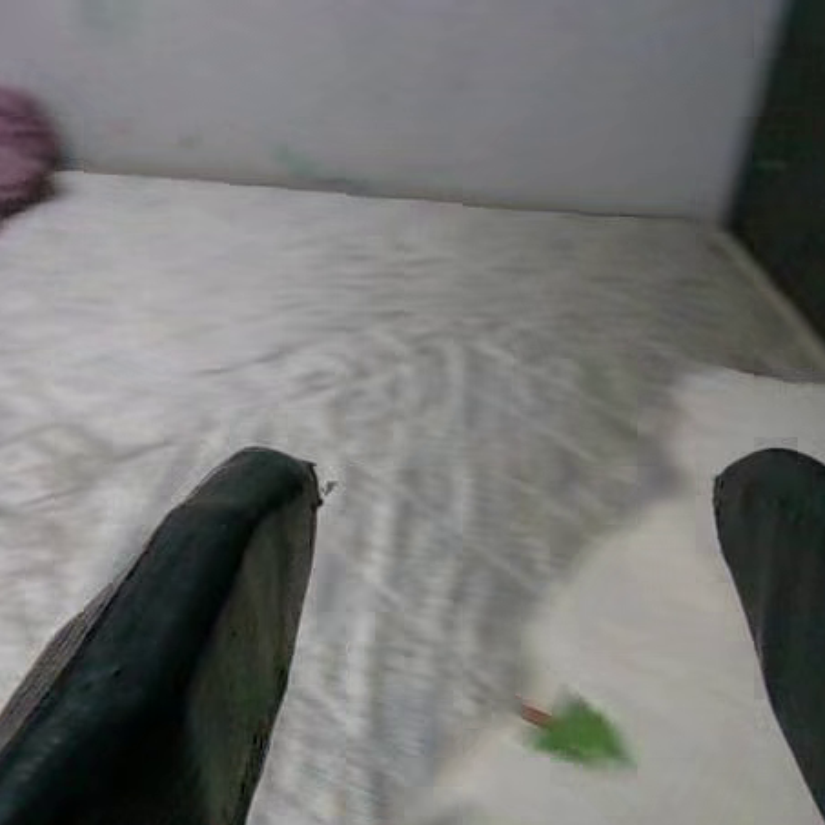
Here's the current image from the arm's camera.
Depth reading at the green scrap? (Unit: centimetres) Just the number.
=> 36.3
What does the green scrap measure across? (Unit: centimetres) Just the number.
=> 4.2
